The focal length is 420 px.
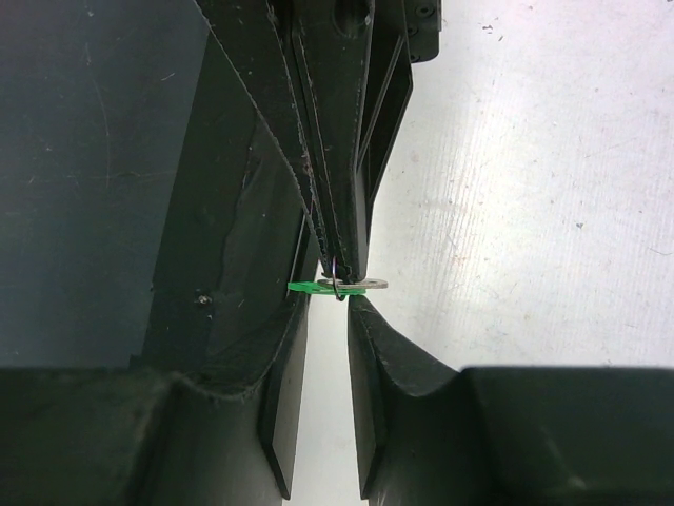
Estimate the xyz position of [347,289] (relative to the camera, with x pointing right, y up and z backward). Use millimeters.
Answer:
(4, -13, -140)

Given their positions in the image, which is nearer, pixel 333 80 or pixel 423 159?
pixel 333 80

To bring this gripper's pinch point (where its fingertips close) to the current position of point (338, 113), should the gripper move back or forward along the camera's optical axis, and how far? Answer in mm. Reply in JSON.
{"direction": "back", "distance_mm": 42}

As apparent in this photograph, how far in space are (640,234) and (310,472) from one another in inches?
14.31

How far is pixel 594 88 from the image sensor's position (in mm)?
369

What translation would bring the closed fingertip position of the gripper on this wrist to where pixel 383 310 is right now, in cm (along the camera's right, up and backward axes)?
(4.8, -3.5, -23.1)

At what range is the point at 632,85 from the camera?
36.5cm

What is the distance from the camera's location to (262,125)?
0.402 metres

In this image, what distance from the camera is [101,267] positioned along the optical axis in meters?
0.415

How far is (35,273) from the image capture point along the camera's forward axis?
0.423m

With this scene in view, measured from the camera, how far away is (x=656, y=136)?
0.361 m

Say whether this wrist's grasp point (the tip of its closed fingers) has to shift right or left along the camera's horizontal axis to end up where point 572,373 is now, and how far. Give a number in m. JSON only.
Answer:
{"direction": "right", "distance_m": 0.022}

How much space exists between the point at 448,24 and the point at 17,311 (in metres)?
0.517

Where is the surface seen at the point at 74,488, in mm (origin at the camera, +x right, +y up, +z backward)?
(-17, -16, -27)

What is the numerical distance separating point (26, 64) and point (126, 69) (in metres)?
0.115

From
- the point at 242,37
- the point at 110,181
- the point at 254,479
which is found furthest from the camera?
the point at 110,181

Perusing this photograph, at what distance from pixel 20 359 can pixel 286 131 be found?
45.9 cm

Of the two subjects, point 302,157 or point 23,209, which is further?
point 23,209

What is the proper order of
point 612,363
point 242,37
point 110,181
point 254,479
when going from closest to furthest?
point 254,479
point 242,37
point 612,363
point 110,181

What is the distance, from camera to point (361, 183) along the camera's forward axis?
0.427ft

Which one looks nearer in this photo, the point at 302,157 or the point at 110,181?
the point at 302,157

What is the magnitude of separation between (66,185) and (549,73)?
1.589 feet

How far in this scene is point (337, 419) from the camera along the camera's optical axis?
379 mm

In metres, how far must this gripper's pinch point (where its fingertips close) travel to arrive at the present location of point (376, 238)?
0.241

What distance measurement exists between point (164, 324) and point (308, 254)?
0.156 metres

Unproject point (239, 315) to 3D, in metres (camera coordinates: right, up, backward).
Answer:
(-0.091, -0.061, -0.396)

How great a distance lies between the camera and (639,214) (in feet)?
1.177
